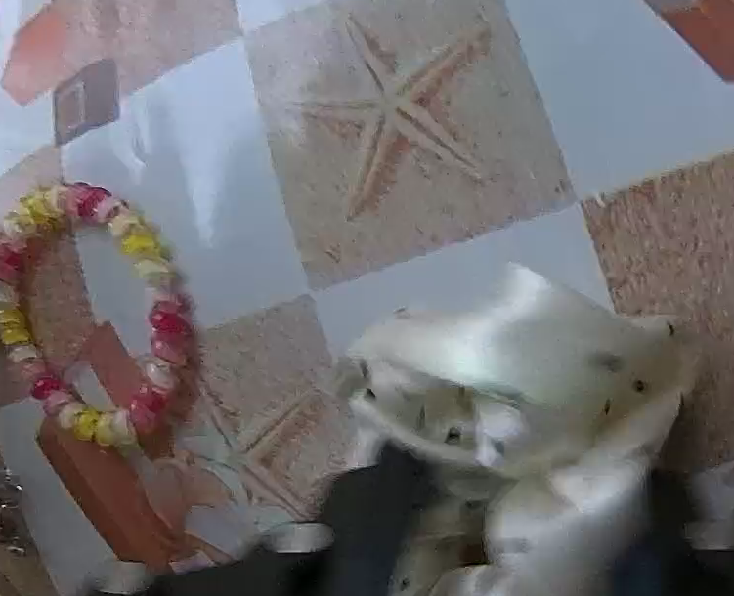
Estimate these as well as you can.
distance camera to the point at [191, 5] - 139 millimeters.
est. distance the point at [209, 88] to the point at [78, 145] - 45 millimeters.
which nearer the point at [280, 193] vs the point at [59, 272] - The point at [280, 193].
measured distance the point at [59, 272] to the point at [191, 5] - 80 millimeters.
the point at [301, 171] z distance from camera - 133 millimeters.
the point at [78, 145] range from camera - 151 millimeters.
